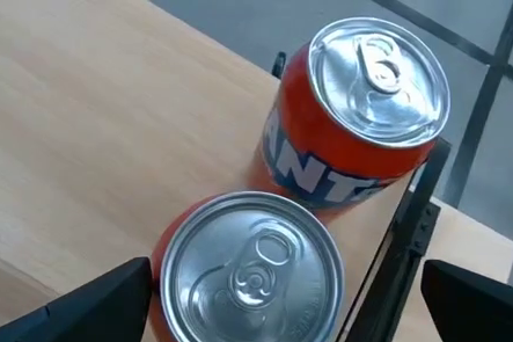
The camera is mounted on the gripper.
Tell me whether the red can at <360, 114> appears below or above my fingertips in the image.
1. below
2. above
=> 2. above
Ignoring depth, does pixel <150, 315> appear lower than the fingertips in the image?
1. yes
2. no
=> 1. yes
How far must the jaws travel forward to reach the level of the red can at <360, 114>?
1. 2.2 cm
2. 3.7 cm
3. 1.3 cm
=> 2. 3.7 cm
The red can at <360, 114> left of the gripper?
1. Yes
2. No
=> 2. No
